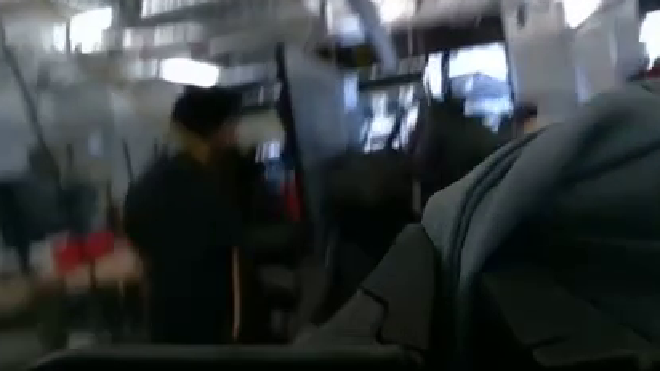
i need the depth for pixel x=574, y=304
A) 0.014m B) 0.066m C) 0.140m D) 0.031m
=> B) 0.066m
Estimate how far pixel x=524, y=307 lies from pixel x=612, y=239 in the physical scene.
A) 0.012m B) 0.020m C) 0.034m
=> C) 0.034m
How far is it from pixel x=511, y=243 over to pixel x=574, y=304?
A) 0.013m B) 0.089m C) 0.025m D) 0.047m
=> C) 0.025m
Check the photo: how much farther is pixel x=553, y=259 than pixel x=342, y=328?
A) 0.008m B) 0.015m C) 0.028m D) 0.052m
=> C) 0.028m
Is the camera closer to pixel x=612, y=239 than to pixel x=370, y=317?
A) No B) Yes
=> A) No
